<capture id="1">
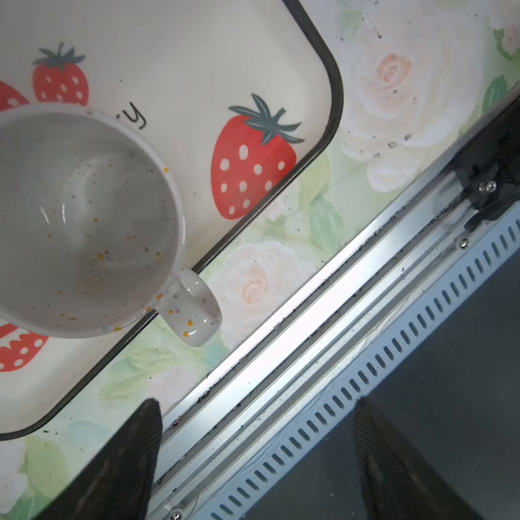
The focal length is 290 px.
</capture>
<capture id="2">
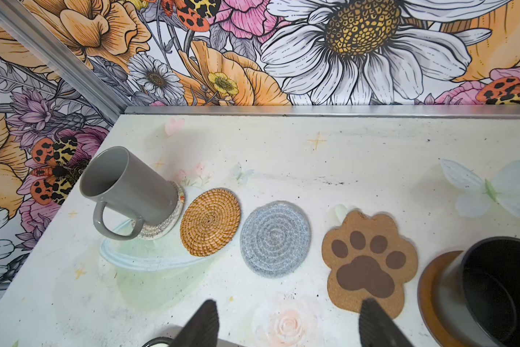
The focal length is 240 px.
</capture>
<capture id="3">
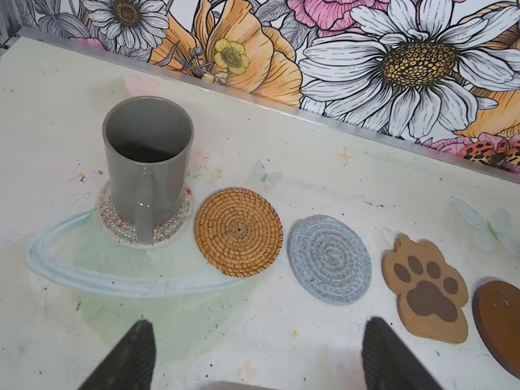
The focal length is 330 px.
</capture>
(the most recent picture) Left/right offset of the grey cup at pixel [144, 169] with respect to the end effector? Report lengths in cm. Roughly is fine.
10 centimetres left to line up with the grey cup at pixel [144, 169].
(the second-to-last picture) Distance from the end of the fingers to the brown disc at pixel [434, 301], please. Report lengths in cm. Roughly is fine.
Close to 25 centimetres.
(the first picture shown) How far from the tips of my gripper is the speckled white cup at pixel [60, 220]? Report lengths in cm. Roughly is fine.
That's about 17 centimetres.
